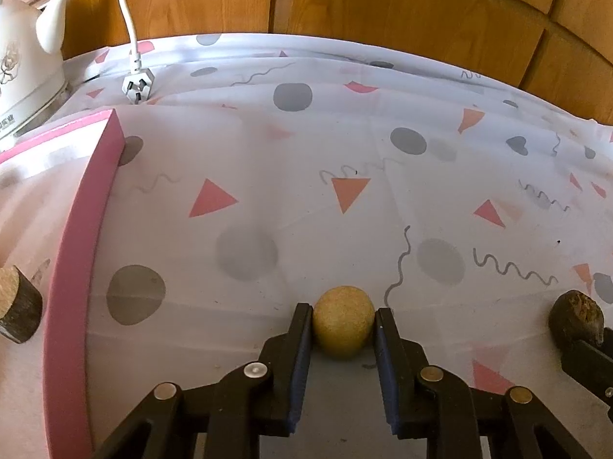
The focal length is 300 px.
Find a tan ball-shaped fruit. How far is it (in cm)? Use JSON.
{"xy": [343, 319], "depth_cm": 10.5}
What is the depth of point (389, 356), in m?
0.08
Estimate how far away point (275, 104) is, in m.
0.22
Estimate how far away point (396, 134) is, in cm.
23.2
